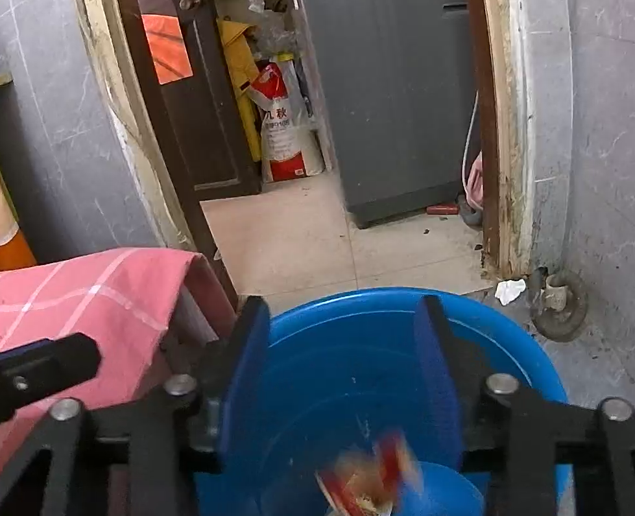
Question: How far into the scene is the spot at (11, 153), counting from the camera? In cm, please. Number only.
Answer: 63

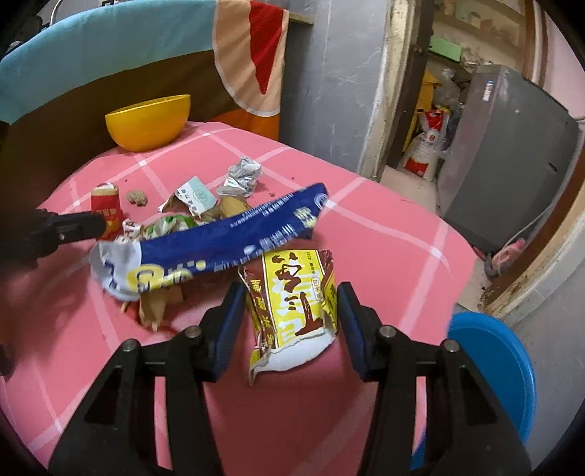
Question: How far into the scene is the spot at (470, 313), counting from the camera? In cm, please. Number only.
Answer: 20

